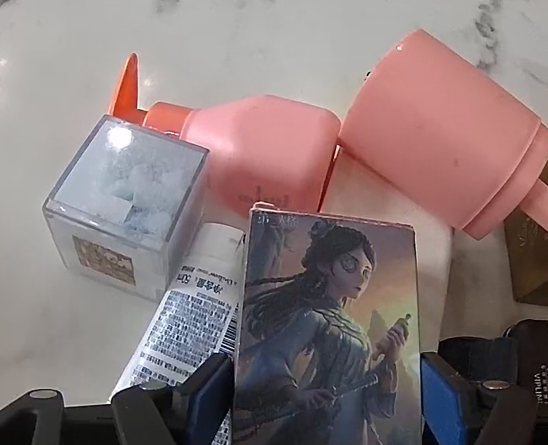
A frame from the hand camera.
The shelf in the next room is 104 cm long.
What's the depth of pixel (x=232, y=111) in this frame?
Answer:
~7.8 in
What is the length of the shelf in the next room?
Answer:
The shelf in the next room is 104 cm long.
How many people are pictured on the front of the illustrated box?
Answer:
There is one person pictured on the box.
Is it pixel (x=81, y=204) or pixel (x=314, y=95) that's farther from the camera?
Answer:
pixel (x=314, y=95)
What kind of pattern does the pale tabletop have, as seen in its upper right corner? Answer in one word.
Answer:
Marbled
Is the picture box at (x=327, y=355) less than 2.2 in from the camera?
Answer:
no
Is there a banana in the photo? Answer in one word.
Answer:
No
